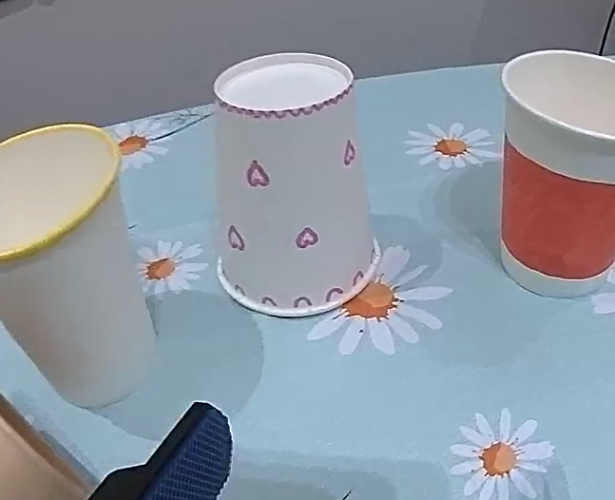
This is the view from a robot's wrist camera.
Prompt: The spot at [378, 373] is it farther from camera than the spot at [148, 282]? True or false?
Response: false

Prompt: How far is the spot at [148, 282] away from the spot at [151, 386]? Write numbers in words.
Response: six centimetres

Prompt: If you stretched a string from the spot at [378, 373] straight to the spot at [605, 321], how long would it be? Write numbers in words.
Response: ten centimetres

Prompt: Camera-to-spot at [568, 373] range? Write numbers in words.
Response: twenty-one centimetres

